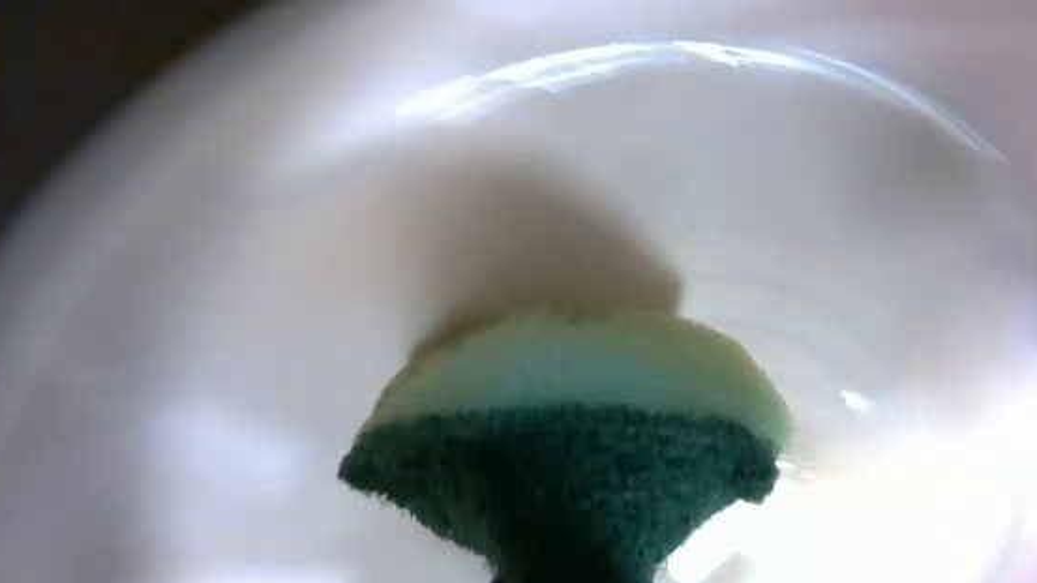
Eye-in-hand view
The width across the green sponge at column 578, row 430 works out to 4 centimeters.
